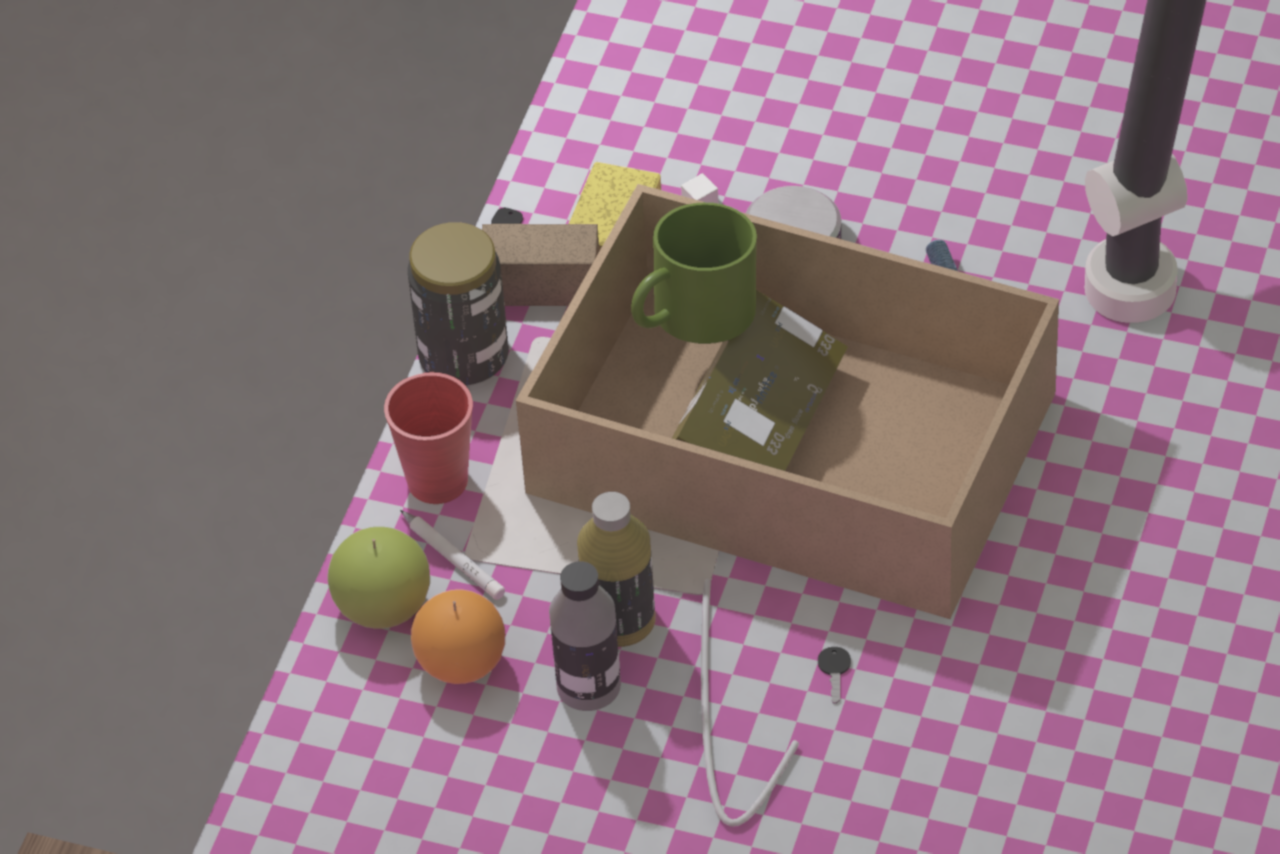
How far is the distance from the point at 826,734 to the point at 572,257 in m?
0.521

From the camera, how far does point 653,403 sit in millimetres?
3857

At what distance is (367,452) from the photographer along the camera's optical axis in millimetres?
5012

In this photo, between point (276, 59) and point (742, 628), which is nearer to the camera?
point (742, 628)

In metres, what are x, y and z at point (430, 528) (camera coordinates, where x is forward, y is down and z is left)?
(3.770, 0.085, 0.175)

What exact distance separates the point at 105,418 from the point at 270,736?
1462 millimetres

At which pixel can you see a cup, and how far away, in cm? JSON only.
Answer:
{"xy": [431, 434], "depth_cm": 381.2}

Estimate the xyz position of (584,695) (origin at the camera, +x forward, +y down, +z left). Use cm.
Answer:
(363.9, 21.6, 4.5)

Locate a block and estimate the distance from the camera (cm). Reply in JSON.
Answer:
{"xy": [700, 189], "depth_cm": 399.1}

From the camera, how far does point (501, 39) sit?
5420 millimetres

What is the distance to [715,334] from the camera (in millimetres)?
3785

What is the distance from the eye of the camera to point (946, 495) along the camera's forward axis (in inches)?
148.72

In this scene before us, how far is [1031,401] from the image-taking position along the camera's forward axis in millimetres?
3764

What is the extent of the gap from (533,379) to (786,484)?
236 mm

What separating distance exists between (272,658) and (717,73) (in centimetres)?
102.6

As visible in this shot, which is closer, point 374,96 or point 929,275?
point 929,275

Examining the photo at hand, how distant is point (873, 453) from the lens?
3.810 m

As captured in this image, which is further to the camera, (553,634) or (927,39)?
(927,39)

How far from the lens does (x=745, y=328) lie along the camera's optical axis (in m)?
3.801
